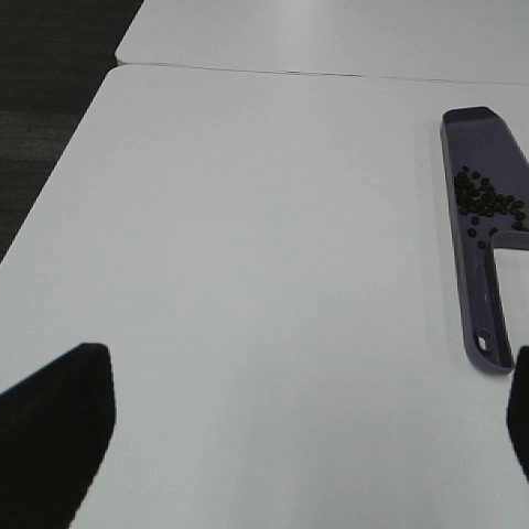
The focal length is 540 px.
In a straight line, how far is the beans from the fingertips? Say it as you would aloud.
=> Four hundred thirty-six millimetres.
